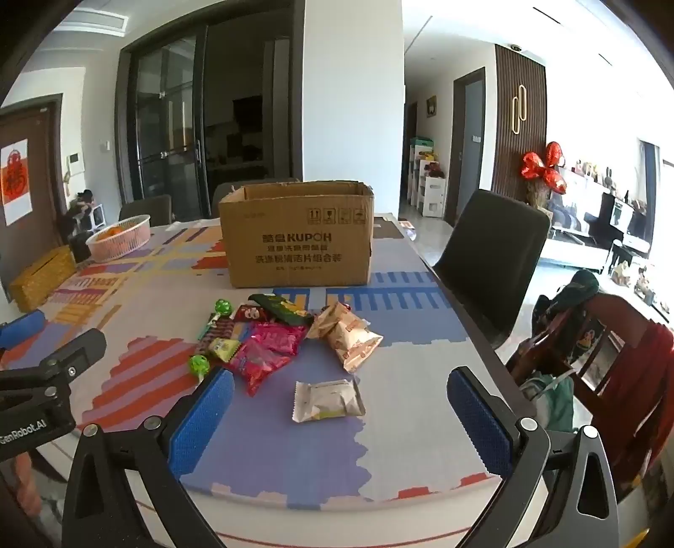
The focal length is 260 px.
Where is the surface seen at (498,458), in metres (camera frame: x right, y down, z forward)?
(0.050, 0.053, 0.058)

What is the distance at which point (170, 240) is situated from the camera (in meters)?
0.657

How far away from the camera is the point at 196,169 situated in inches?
58.94

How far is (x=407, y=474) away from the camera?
0.546ft

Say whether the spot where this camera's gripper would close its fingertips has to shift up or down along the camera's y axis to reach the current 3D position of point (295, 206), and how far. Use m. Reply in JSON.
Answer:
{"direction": "up", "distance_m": 0.153}

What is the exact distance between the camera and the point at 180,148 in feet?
4.671

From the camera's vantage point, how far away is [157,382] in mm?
239

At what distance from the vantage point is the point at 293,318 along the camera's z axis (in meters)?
0.317

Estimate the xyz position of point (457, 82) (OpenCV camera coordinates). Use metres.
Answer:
(1.568, -2.789, 2.392)

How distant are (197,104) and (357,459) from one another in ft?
6.665

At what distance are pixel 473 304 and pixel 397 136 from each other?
1118 millimetres

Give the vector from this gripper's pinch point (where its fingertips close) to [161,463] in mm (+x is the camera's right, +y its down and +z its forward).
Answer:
(-48, 9, -85)

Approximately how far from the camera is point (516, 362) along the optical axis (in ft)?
1.128

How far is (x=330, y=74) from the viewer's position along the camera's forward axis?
1121 mm

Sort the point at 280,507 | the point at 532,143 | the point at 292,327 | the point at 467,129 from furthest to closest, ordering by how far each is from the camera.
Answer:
1. the point at 467,129
2. the point at 532,143
3. the point at 292,327
4. the point at 280,507

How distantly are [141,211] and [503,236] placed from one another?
1389mm

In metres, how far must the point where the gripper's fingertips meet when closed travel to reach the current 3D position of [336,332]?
0.154

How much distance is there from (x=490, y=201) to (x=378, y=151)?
888 mm

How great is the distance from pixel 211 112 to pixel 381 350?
2.614 m

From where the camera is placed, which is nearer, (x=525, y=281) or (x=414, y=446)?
(x=414, y=446)

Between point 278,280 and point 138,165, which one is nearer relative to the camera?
point 278,280

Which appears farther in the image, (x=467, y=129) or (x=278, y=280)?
(x=467, y=129)

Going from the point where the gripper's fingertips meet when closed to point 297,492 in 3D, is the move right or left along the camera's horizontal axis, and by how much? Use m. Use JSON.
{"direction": "left", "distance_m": 0.035}

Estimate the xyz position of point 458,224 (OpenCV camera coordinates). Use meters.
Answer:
(0.428, -0.238, 0.858)

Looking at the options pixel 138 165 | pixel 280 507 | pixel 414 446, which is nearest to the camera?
pixel 280 507

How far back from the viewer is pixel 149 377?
0.242m

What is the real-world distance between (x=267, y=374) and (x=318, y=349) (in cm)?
7.9
